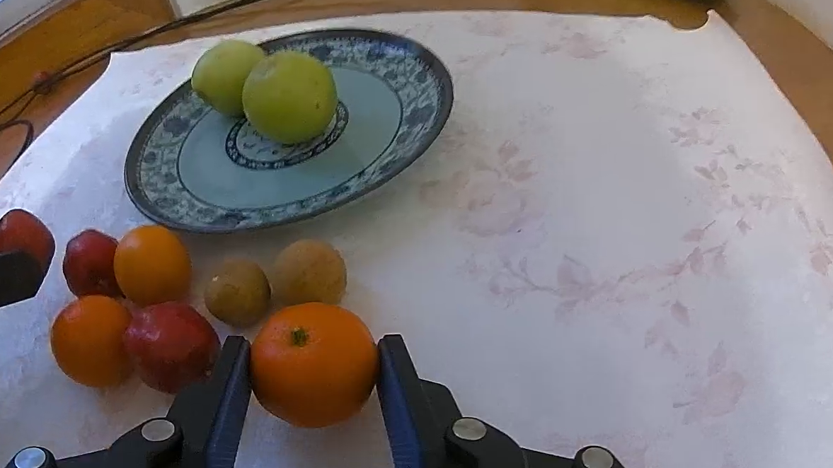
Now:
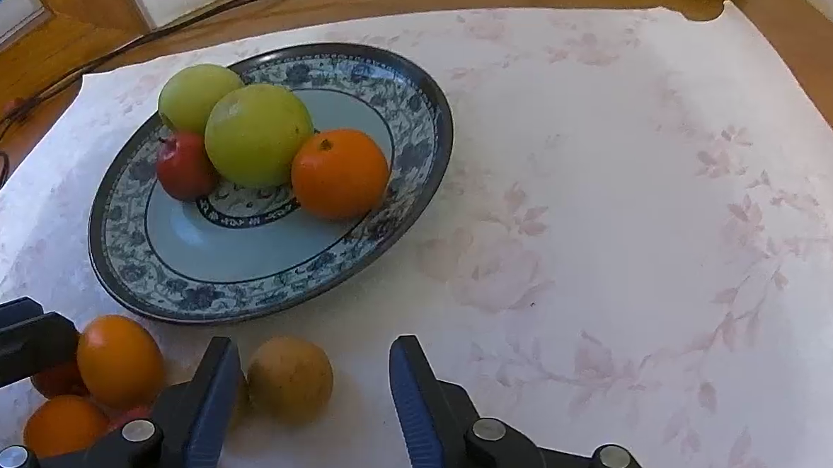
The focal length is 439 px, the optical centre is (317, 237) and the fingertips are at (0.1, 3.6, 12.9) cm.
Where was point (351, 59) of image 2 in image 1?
[368, 42]
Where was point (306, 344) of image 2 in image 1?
[324, 245]
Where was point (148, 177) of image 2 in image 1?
[180, 131]
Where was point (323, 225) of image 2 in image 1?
[339, 166]
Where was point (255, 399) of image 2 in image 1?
[277, 293]
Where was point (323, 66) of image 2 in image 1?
[343, 47]
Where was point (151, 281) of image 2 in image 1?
[183, 209]
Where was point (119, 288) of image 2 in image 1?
[154, 212]
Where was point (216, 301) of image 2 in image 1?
[243, 221]
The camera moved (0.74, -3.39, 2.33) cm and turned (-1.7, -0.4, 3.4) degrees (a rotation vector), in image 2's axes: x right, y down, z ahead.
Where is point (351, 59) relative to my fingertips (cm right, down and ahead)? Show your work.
In image 1: (368, 42)
Lens distortion: too large to triangulate
Depth ≈ 22.4 cm
Right of the camera ≈ 1.8 cm
Down from the camera ≈ -9.7 cm
Offset = (right, down, depth) − fingertips = (1.8, -9.7, 22.4) − (0.1, 3.6, 12.9) = (1.7, -13.3, 9.5) cm
Between the fingers? no
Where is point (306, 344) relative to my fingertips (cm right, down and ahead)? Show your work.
In image 1: (324, 245)
Lens distortion: small
Corrected for the turn = (324, 245) rotated by (1.7, 0.4, -3.4) degrees = (327, 231)
Shift in y = 231 − 344 = -113 px
Pixels from centre = 231 − 237 = -6 px
Depth = (focal length × move down − pixels from centre × move ahead) ÷ shift = (439 × (-3.39) − (-6) × 2.33) ÷ (-113) = (-1488.21 − (-13.98)) ÷ (-113) = -1474.23 ÷ (-113) = 13.0 cm
Right of the camera = (x − centre x) × depth ÷ focal length = (306 − 317) × 13.0 ÷ 439 = -0.3 cm
Down from the camera = (y − centre y) × depth ÷ focal length = (344 − 237) × 13.0 ÷ 439 = 3.2 cm
Offset = (right, down, depth) − fingertips = (-0.3, 3.2, 13.0) − (0.1, 3.6, 12.9) = (-0.4, -0.4, 0.1) cm
Between the fingers? yes
